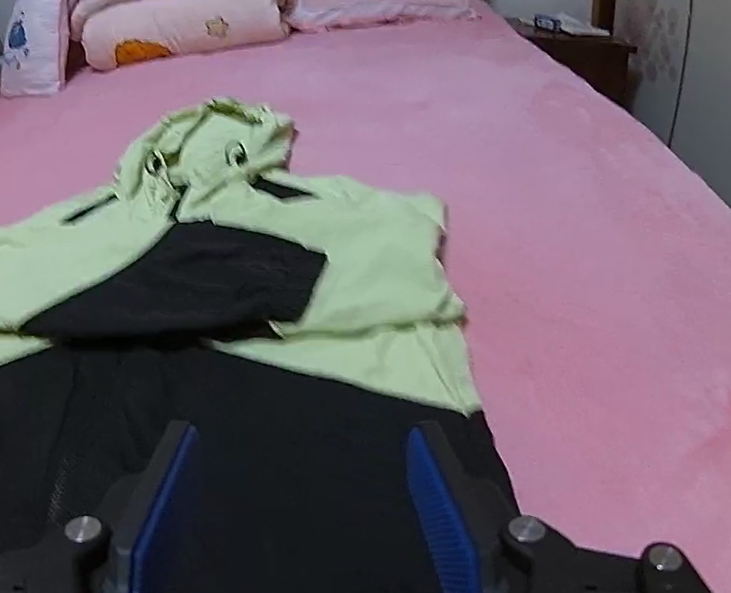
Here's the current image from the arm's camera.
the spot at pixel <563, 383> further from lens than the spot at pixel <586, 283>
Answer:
No.
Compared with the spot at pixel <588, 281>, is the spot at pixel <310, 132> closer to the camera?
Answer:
No.
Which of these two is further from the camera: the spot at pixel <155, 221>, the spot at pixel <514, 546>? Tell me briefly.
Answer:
That would be the spot at pixel <155, 221>.
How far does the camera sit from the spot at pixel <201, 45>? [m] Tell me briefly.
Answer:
1.215 metres.
